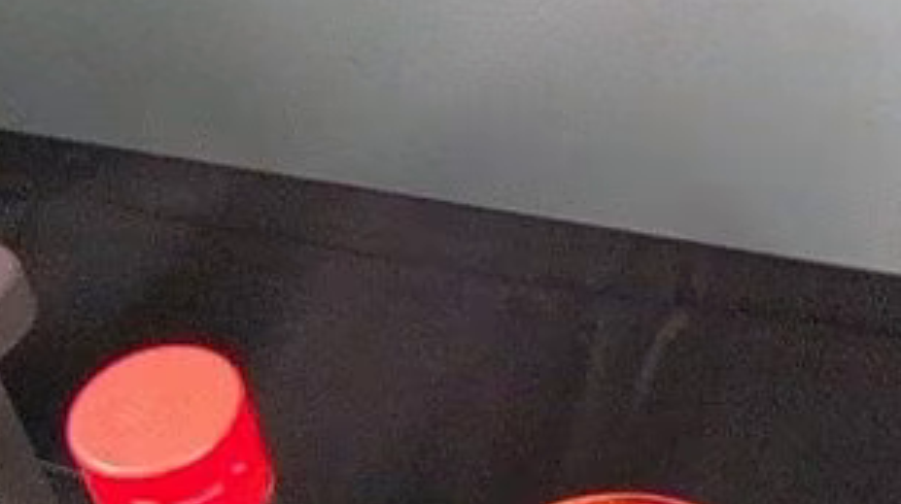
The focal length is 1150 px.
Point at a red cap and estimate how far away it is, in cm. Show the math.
Location: (167, 447)
Edges: (86, 480), (255, 424)
Span in the image = sqrt((255 - 86)^2 + (480 - 424)^2) = 178 px
Real span ≈ 2.7 cm
Distance = focal length * real span / span in the image = 1150 * 2.7 / 178 = 17.4 cm
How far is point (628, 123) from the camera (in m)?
0.821
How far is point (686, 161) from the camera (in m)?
0.828
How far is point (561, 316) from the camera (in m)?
0.450
